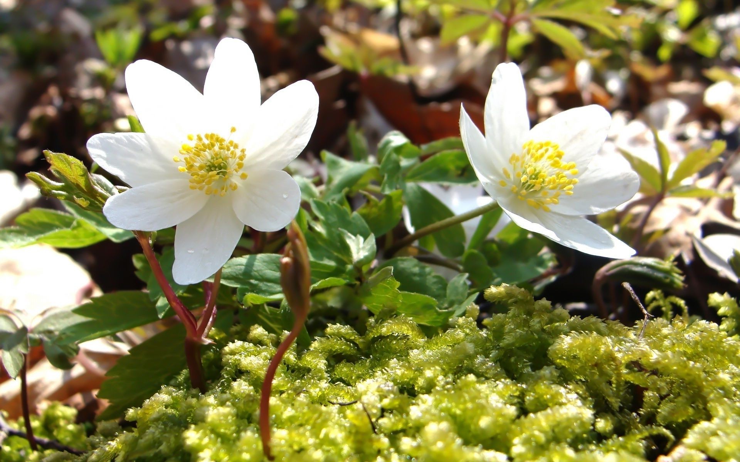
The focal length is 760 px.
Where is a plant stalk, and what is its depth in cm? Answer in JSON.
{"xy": [181, 314], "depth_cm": 11.1}
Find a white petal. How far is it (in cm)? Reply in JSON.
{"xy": [570, 232], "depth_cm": 12.7}
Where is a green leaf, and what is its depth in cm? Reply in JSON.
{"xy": [103, 317], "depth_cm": 12.7}
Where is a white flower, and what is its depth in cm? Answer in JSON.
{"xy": [207, 156], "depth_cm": 12.2}
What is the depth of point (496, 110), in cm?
12.6
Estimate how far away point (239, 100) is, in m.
0.12
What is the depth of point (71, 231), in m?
0.14
